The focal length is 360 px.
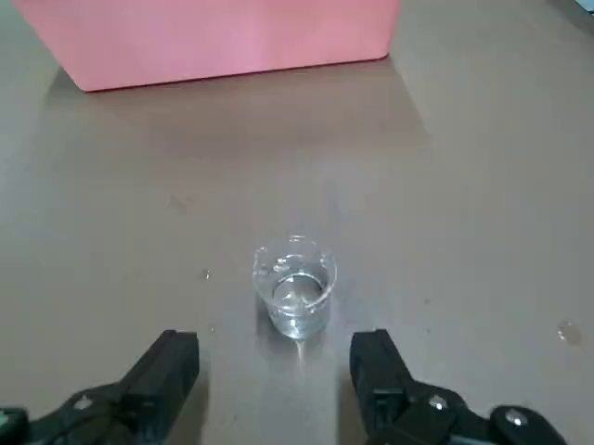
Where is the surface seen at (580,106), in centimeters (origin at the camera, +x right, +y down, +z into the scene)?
(22.9, -9.8, 29.1)

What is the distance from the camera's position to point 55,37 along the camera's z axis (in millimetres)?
292

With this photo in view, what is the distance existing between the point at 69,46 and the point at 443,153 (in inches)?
12.50

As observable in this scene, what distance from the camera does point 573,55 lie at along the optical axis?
1.092ft

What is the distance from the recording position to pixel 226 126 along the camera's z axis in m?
0.299

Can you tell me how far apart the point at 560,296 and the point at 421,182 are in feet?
0.351

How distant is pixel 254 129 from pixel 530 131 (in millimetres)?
218

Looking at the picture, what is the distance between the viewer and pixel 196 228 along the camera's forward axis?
24.0 cm

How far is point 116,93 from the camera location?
0.337 meters

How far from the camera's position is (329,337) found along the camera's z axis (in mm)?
193

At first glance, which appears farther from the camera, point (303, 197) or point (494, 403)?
point (303, 197)

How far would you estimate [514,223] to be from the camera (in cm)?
22.8

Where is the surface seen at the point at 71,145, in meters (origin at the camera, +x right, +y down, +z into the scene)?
(-0.191, -0.068, 0.298)

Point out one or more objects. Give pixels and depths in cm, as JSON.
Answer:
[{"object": "waste liquid container", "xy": [214, 37], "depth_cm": 30.5}]

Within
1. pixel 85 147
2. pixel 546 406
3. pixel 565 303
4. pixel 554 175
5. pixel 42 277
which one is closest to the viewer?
pixel 546 406

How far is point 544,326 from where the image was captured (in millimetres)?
190

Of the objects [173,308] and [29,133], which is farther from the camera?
[29,133]

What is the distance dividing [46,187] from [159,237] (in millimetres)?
111
